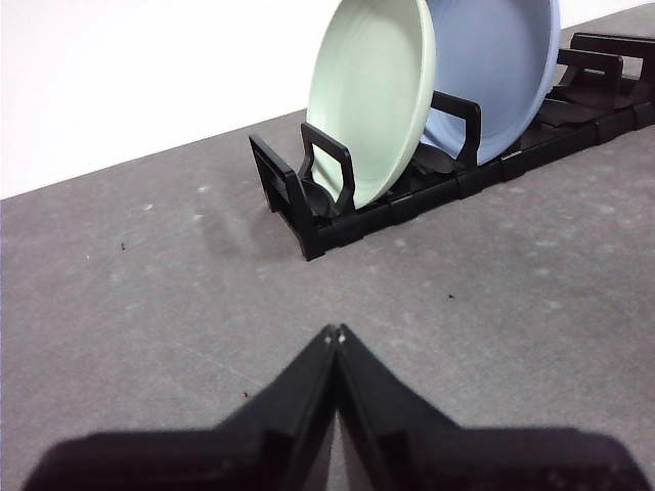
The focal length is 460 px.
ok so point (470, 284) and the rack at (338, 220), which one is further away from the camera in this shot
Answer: rack at (338, 220)
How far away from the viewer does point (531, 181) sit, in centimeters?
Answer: 42
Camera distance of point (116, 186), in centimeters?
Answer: 60
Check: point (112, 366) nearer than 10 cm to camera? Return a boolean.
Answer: false
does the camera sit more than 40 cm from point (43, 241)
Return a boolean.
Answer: true
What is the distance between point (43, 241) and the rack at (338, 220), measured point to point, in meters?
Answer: 0.34
